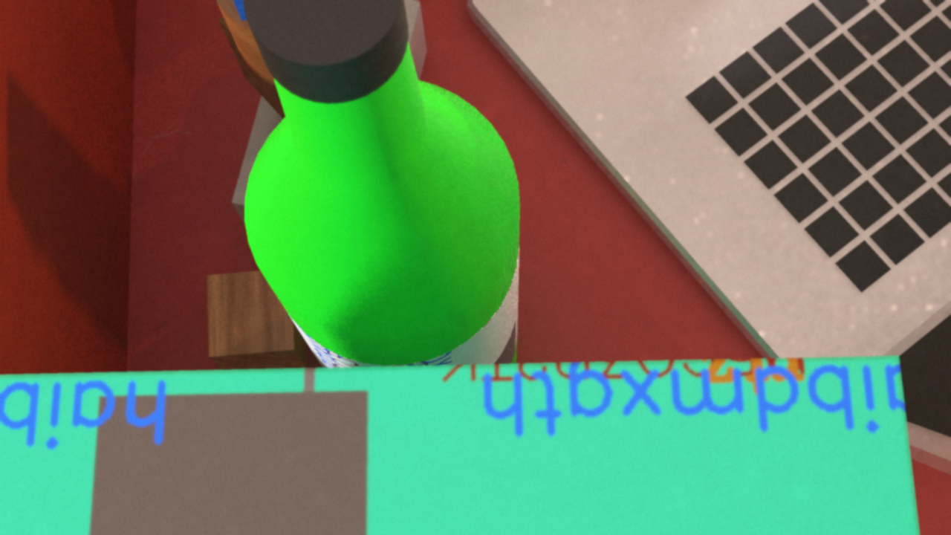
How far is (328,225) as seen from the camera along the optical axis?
0.305 metres

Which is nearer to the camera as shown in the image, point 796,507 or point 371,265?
point 796,507

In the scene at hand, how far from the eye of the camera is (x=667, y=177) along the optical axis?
0.532 metres

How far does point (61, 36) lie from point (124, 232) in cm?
9.7

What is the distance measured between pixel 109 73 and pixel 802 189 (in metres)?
0.294

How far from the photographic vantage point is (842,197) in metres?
0.527

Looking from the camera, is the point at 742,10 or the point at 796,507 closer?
the point at 796,507

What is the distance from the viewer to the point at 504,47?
553 millimetres

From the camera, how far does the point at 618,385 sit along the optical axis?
0.679ft

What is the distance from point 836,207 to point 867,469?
0.341 metres

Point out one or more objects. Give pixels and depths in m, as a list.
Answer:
- cube (250, 325): 0.496 m

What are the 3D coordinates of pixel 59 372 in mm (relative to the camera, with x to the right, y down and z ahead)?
(-147, 37, 444)

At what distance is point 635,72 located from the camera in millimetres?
547

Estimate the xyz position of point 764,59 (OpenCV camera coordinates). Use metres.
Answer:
(0.125, -0.090, 0.546)

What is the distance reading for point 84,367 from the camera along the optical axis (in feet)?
1.546

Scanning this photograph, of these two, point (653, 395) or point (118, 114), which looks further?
point (118, 114)

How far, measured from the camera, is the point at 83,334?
1.551 ft

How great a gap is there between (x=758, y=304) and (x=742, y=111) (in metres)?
0.085
